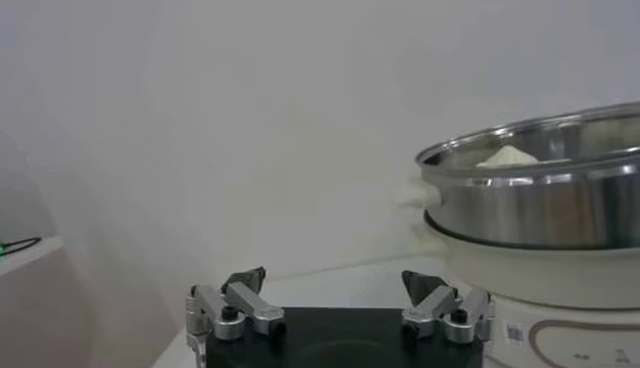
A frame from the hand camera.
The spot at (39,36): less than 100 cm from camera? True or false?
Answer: true
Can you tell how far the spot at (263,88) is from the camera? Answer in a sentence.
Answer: The distance from the camera to the spot at (263,88) comes out to 63 cm.
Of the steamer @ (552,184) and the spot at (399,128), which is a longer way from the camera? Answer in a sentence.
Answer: Between the steamer @ (552,184) and the spot at (399,128), the object deeper in the scene is the spot at (399,128).
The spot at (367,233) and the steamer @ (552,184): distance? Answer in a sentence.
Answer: The estimated distance from the steamer @ (552,184) to the spot at (367,233) is 43 cm.
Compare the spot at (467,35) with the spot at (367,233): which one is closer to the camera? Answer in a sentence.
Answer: Between the spot at (367,233) and the spot at (467,35), the nearer to the camera turns out to be the spot at (467,35).
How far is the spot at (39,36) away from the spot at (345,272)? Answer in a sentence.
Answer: In the real scene, the spot at (39,36) and the spot at (345,272) are separated by 73 cm, point to point.
